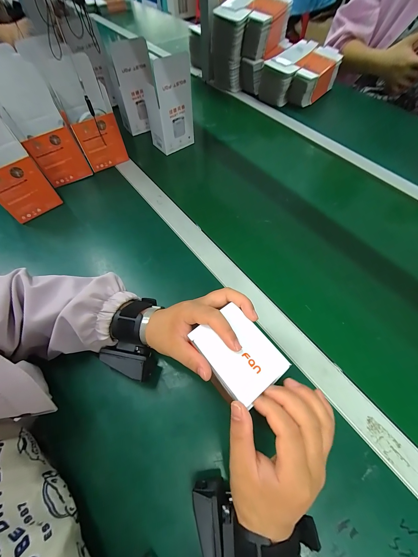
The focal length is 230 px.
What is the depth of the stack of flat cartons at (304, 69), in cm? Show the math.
Endpoints: (261, 72), (337, 72)
True span ≈ 23.3 cm
Span in pixels = 337 − 261 = 76 px
Distance = focal length × true span ÷ span in pixels = 230 × 23.3 ÷ 76 = 70.5 cm
